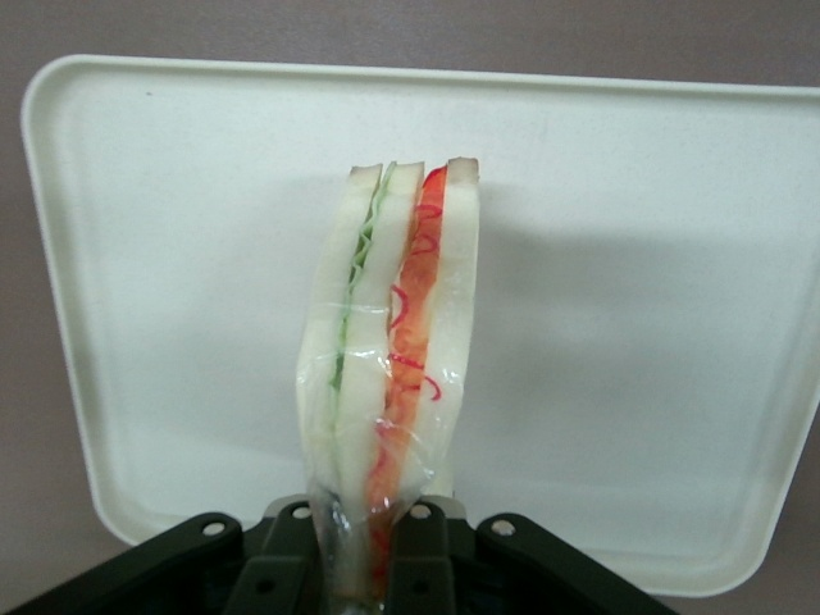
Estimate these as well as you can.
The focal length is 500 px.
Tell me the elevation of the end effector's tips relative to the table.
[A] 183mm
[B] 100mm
[B] 100mm

